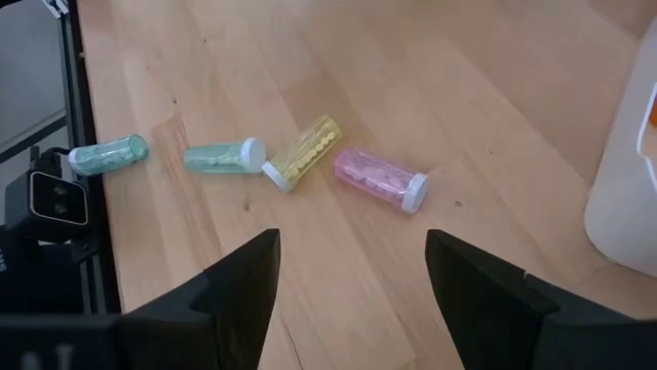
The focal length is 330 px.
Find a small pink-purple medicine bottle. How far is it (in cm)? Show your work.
Position in the image: (395, 184)
Edges: (372, 194), (387, 162)
Apparent size = sqrt((387 - 372)^2 + (194 - 162)^2) = 35 px
Physical size: about 2.4 cm
Distance from the camera = focal length * physical size / apparent size = 330 * 2.4 / 35 = 22.6 cm
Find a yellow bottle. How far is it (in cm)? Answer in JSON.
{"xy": [295, 159], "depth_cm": 24.8}
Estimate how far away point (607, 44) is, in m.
0.234
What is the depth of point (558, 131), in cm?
22.0
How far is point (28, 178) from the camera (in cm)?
25.3
